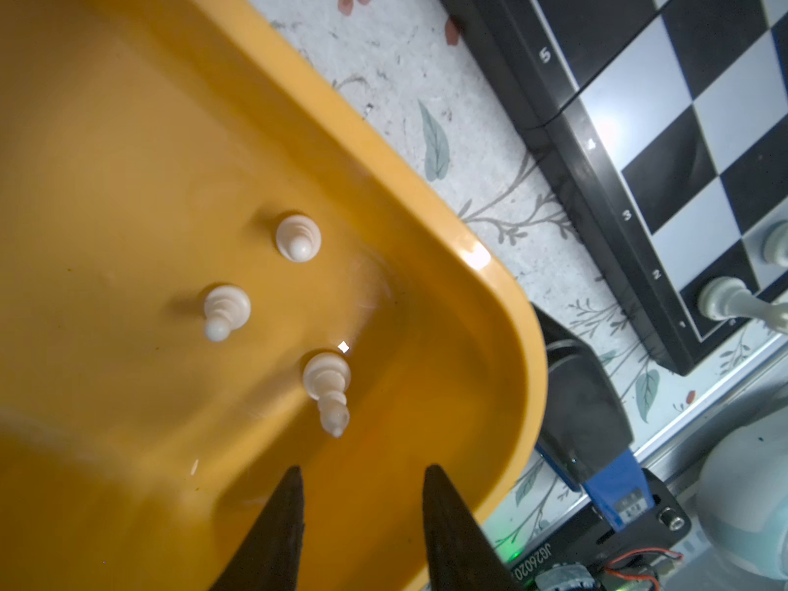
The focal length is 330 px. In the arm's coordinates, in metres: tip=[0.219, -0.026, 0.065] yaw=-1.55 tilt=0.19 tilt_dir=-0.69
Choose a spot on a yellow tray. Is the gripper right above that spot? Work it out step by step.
Yellow tray: at (111, 140)
Where the gripper would land: (346, 402)
Gap right in the picture ≈ -0.071 m
Gap up in the picture ≈ 0.088 m
Picture right, in the arm's axes = (cos(yaw), sin(yaw)) = (cos(-1.55), sin(-1.55)) = (0.021, -1.000)
Picture up, in the arm's axes = (-sin(yaw), cos(yaw)) = (1.000, 0.021)
Move = gap right × picture right + gap up × picture up = -0.071 × (0.021, -1.000) + 0.088 × (1.000, 0.021) = (0.087, 0.073) m
Goal = tip + move = (0.219, -0.026) + (0.087, 0.073) = (0.306, 0.047) m
Distance to move = √(0.087² + 0.073²) = 0.114 m
Lined up (within 0.02 m)? 0.114 ≥ 0.02, so no
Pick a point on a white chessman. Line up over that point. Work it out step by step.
White chessman: at (728, 300)
Where the gripper would land: (346, 402)
Gap right in the picture ≈ 0.160 m
Gap up in the picture ≈ 0.033 m
Picture right, in the arm's axes = (cos(yaw), sin(yaw)) = (cos(-1.55), sin(-1.55)) = (0.021, -1.000)
Picture up, in the arm's axes = (-sin(yaw), cos(yaw)) = (1.000, 0.021)
Move = gap right × picture right + gap up × picture up = 0.160 × (0.021, -1.000) + 0.033 × (1.000, 0.021) = (0.036, -0.159) m
Goal = tip + move = (0.219, -0.026) + (0.036, -0.159) = (0.255, -0.185) m
Distance to move = √(0.036² + (-0.159)²) = 0.163 m
Already lined up (within 0.02 m)? 0.163 ≥ 0.02, so no
